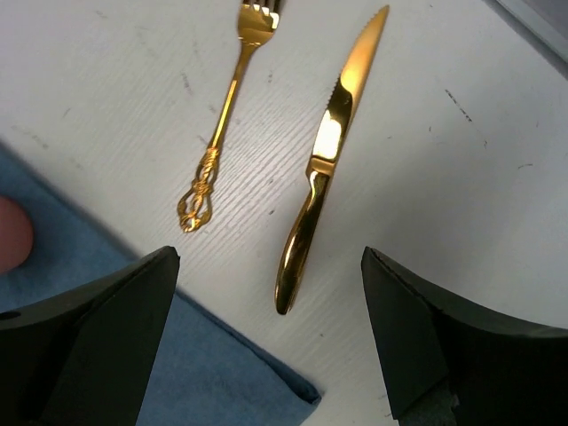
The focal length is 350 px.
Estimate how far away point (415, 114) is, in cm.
22.7
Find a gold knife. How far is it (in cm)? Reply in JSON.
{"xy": [342, 106], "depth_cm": 22.9}
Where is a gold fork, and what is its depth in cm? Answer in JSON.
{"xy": [259, 15], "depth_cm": 22.9}
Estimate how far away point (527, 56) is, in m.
0.21
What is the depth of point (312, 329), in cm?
25.6
